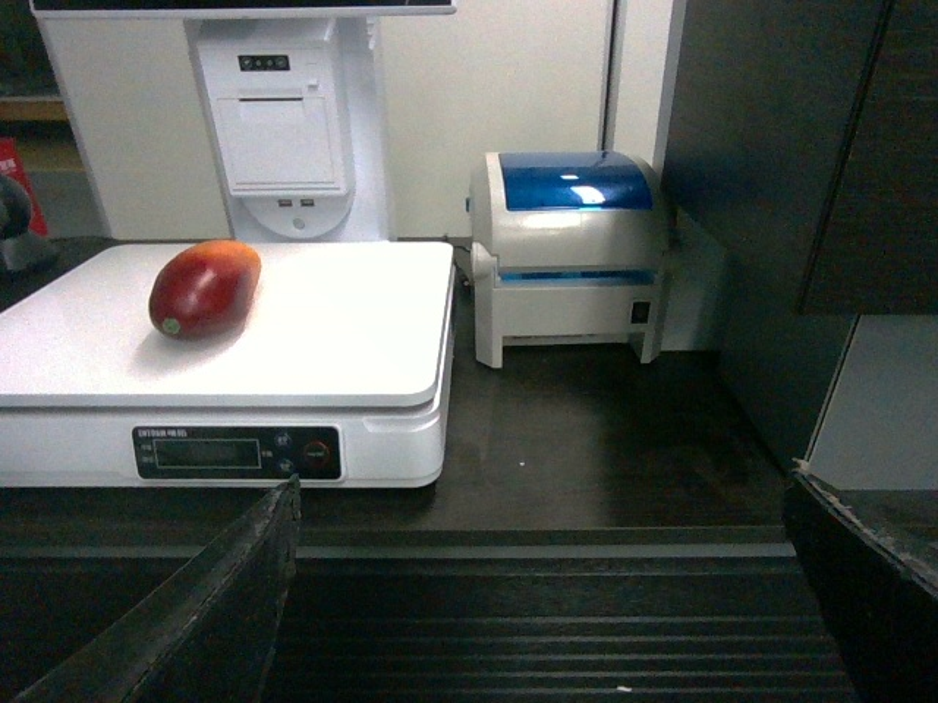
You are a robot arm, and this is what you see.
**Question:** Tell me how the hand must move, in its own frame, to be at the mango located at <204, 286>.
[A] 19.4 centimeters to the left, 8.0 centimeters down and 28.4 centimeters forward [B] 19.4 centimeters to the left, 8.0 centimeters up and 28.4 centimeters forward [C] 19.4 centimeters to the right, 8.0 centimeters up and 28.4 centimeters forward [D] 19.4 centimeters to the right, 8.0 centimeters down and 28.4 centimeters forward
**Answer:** [A] 19.4 centimeters to the left, 8.0 centimeters down and 28.4 centimeters forward

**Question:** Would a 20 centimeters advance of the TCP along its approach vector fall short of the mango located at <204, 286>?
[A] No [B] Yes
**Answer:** [B] Yes

